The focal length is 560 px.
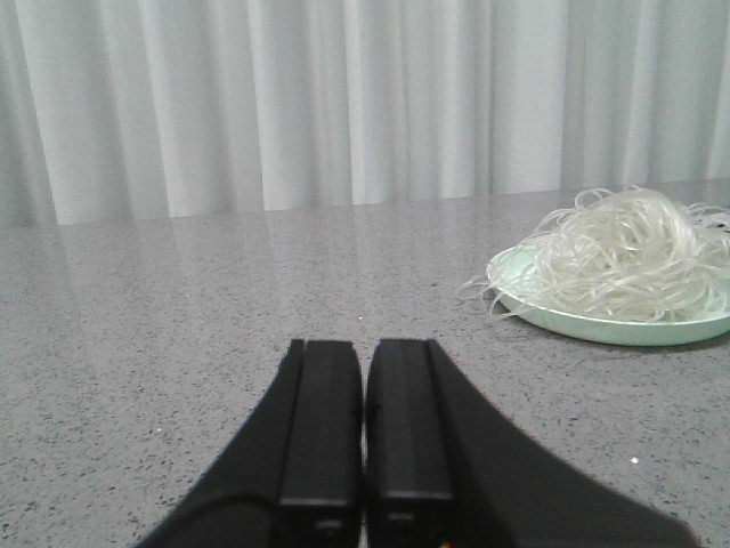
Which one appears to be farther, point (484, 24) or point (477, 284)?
point (484, 24)

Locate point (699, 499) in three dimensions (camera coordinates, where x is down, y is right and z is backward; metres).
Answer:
(0.103, 0.137, -0.230)

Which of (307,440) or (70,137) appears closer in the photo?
(307,440)

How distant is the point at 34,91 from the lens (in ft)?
2.390

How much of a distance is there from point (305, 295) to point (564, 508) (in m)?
0.419

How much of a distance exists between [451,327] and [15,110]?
68.6 cm

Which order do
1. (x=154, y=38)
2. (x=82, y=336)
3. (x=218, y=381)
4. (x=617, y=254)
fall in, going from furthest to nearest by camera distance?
(x=154, y=38), (x=82, y=336), (x=617, y=254), (x=218, y=381)

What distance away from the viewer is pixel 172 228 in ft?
2.407

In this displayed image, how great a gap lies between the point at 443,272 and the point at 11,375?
0.338 meters

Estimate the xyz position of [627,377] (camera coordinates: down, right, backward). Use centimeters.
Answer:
(7.3, 15.0, -32.2)

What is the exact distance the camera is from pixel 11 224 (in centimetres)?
79.1

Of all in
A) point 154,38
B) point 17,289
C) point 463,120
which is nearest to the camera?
point 17,289

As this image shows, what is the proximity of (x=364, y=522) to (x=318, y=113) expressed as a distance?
73.6 cm

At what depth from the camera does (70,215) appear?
78.2cm

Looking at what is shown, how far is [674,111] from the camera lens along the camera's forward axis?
0.817 m

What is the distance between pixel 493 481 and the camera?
6.9cm

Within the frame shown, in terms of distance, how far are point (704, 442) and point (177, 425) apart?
26.3 centimetres

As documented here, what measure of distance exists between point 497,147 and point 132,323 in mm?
578

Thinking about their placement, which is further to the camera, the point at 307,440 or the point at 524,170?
the point at 524,170

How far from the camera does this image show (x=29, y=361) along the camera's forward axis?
387mm

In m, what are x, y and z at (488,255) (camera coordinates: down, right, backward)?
(0.006, 0.120, -0.545)

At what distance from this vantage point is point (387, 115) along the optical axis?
0.786 meters

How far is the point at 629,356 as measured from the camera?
34.4 cm
